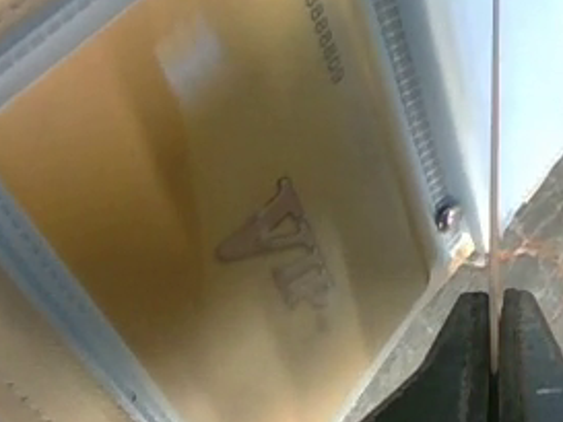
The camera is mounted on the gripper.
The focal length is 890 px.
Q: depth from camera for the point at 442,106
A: The distance between the lens and the point at 442,106 is 15.4 centimetres.
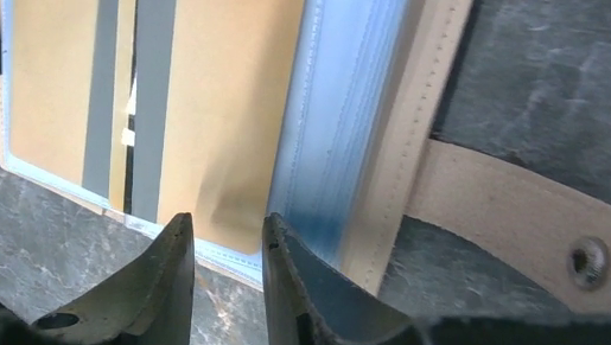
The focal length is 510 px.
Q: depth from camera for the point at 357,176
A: The distance between the lens and the point at 357,176 is 14.1 centimetres.
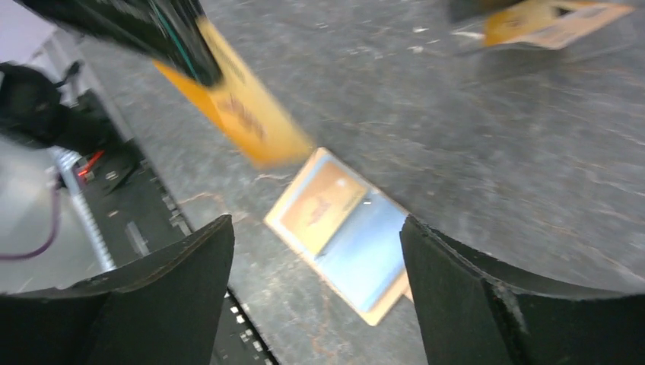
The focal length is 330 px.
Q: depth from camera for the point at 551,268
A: The distance between the lens and the point at 551,268 is 26.6 centimetres.
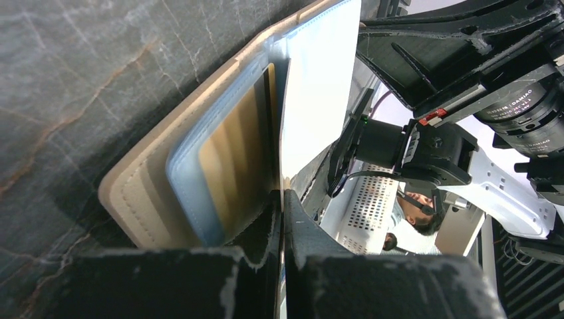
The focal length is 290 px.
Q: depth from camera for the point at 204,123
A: The distance between the lens and the point at 204,123 is 7.9 centimetres.
